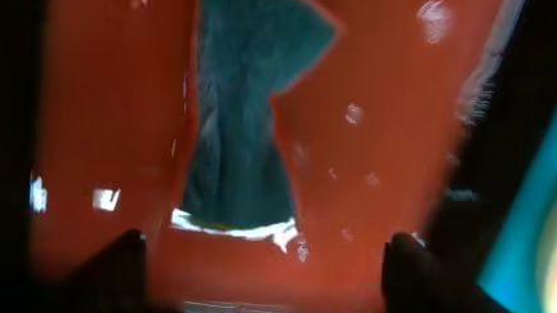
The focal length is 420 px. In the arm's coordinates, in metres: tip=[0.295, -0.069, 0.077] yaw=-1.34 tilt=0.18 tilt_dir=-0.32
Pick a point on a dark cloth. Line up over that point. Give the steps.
Dark cloth: at (241, 116)
Where the gripper would land: (249, 147)
Gap right in the image ≈ -0.002 m
Gap up in the image ≈ 0.012 m
Image right, in the arm's axes = (cos(yaw), sin(yaw)) = (cos(-1.34), sin(-1.34)) = (0.229, -0.973)
Image up, in the arm's axes = (-sin(yaw), cos(yaw)) = (0.973, 0.229)
Move = gap right × image right + gap up × image up = -0.002 × (0.229, -0.973) + 0.012 × (0.973, 0.229) = (0.011, 0.005) m
Target = tip + move = (0.295, -0.069) + (0.011, 0.005) = (0.306, -0.064) m
Length of the move = √(0.011² + 0.005²) = 0.012 m
Lined up before moving (within 0.02 m)? 0.012 < 0.02, so yes
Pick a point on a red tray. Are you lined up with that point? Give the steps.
Red tray: at (395, 130)
Where the gripper would land: (249, 147)
Gap right in the image ≈ 0.061 m
Gap up in the image ≈ -0.002 m
Image right, in the arm's axes = (cos(yaw), sin(yaw)) = (cos(-1.34), sin(-1.34)) = (0.229, -0.973)
Image up, in the arm's axes = (-sin(yaw), cos(yaw)) = (0.973, 0.229)
Move = gap right × image right + gap up × image up = 0.061 × (0.229, -0.973) + (-0.002) × (0.973, 0.229) = (0.012, -0.060) m
Target = tip + move = (0.295, -0.069) + (0.012, -0.060) = (0.307, -0.129) m
Length of the move = √(0.012² + (-0.060)²) = 0.061 m
Lined up (within 0.02 m)? 0.061 ≥ 0.02, so no
